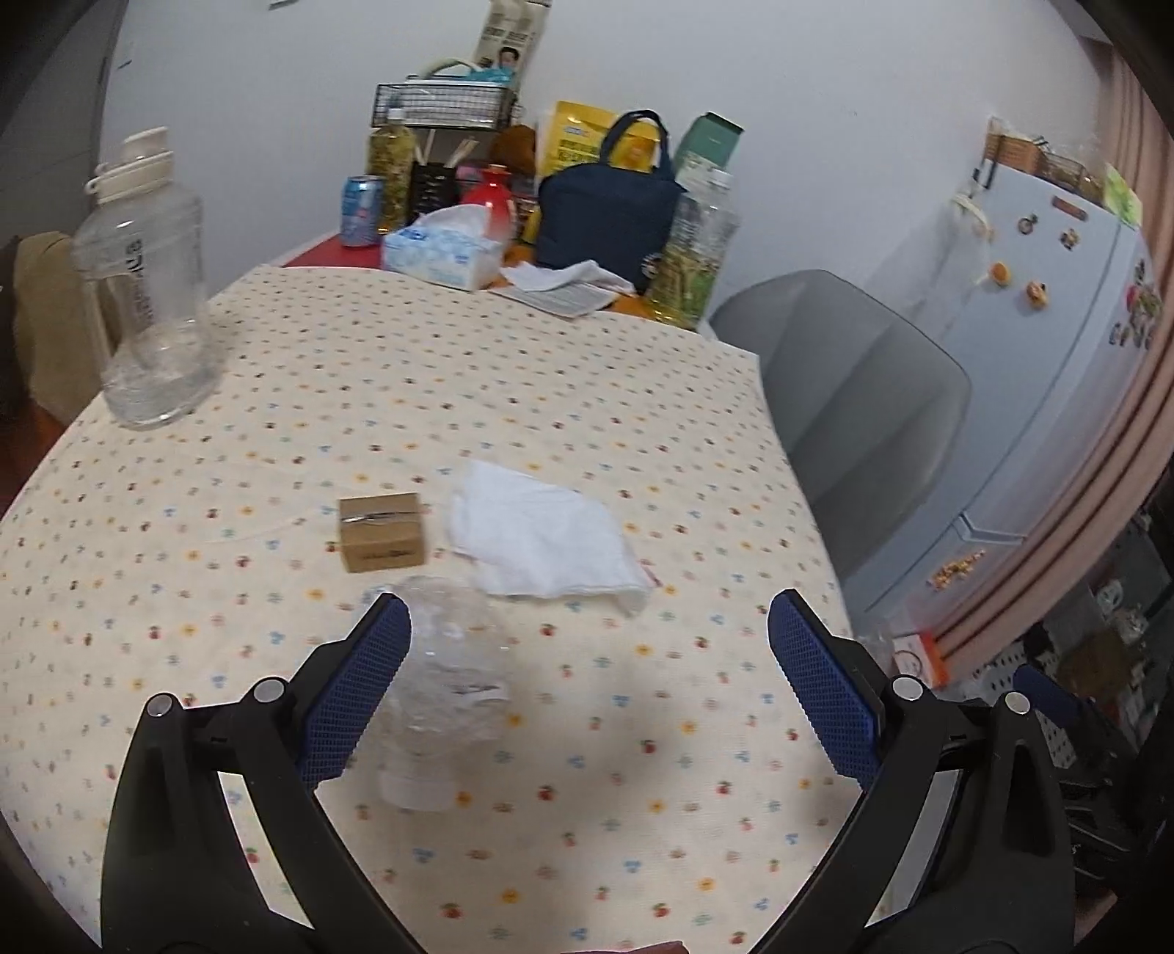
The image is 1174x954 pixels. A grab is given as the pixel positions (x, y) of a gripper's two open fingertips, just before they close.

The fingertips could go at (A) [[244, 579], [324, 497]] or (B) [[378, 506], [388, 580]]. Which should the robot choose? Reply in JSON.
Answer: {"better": "B", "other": "misses"}

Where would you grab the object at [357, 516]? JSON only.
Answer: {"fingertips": [[387, 492], [423, 592]]}

